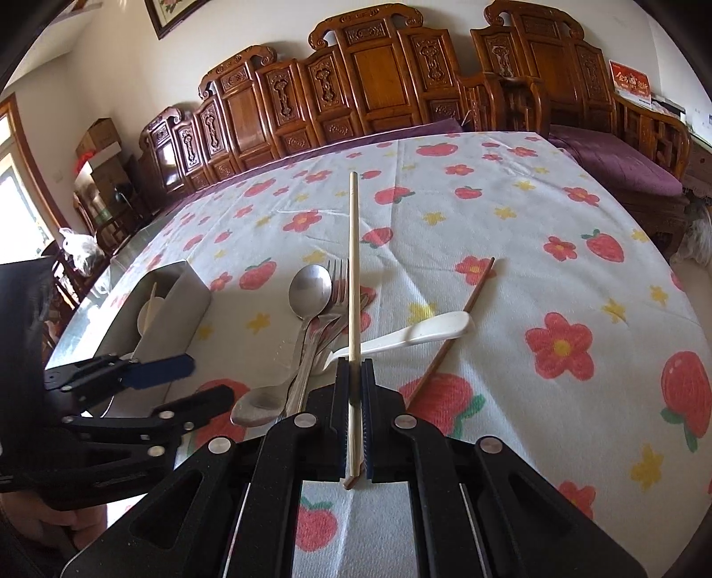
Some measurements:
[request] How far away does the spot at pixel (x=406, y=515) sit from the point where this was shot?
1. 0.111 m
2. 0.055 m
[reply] 1
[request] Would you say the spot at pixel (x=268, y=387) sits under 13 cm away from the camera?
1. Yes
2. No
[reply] 2
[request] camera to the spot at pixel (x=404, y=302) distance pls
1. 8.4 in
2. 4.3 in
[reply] 1
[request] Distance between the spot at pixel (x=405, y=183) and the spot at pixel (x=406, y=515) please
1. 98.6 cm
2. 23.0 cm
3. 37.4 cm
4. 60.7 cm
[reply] 3
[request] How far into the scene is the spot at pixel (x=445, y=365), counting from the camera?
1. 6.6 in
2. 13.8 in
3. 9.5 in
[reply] 1
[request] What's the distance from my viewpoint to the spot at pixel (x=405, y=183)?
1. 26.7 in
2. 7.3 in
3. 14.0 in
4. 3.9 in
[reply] 3
